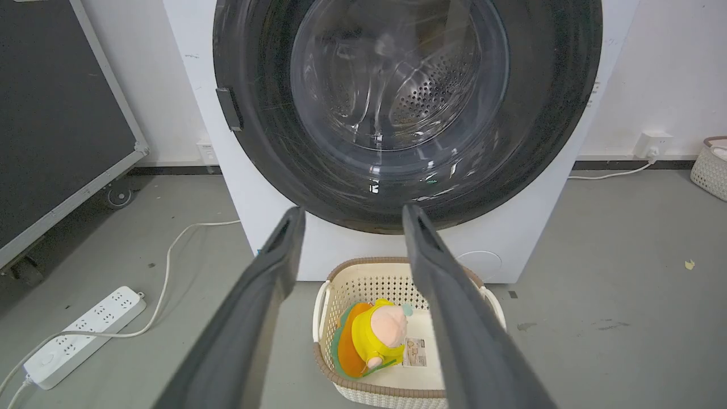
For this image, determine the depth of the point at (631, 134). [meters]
0.943 m
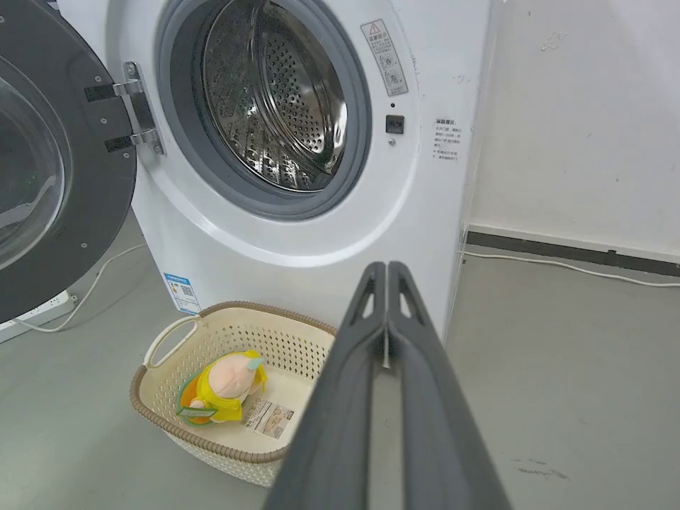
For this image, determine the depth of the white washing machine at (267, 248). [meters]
0.626 m
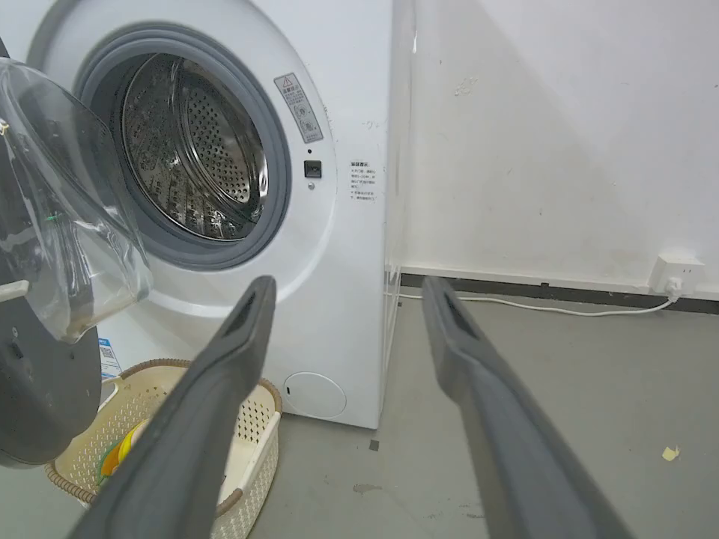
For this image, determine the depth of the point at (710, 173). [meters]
0.836 m
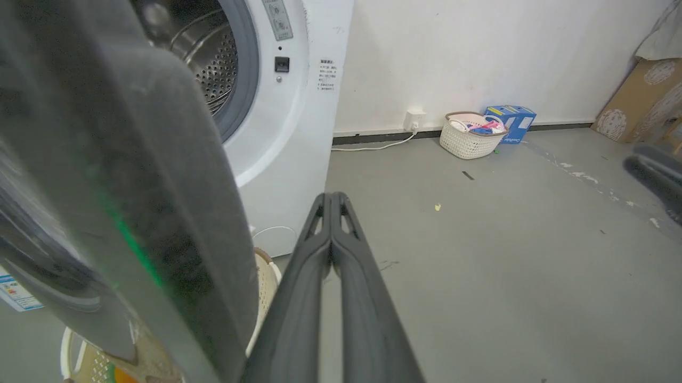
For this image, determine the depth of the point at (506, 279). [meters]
0.727 m
